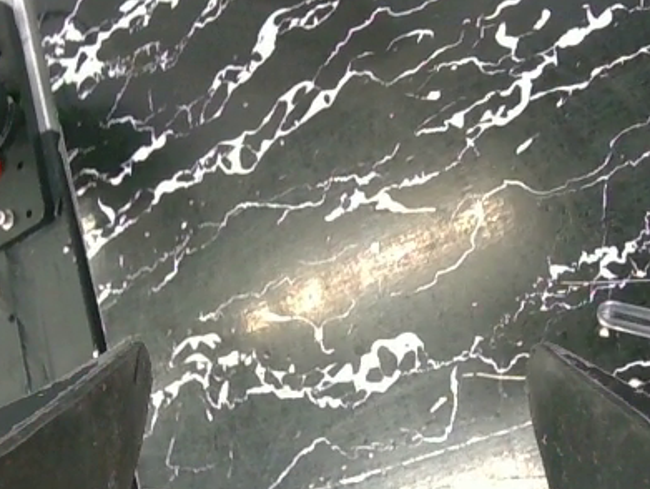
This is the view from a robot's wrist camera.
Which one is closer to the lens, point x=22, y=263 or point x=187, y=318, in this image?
It's point x=187, y=318.
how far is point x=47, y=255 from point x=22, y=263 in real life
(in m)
Just about 0.024m.
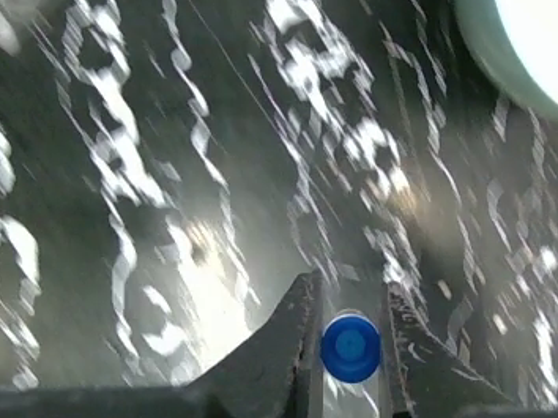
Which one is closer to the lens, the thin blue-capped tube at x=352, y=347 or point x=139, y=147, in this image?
It's the thin blue-capped tube at x=352, y=347.
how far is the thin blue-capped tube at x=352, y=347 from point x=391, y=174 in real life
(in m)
Just about 0.237m.
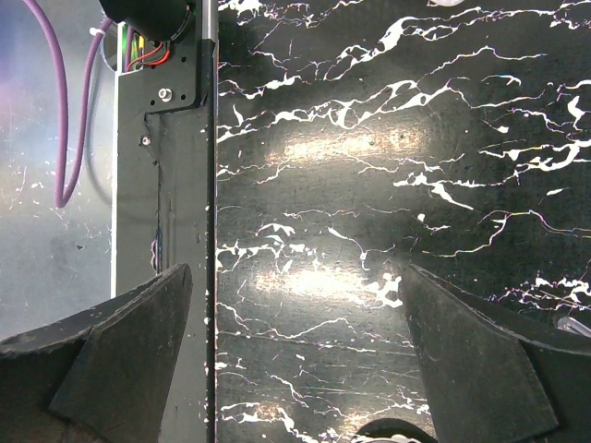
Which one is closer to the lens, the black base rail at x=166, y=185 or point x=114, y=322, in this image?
It's point x=114, y=322.
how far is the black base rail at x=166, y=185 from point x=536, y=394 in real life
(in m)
Just about 0.375m.
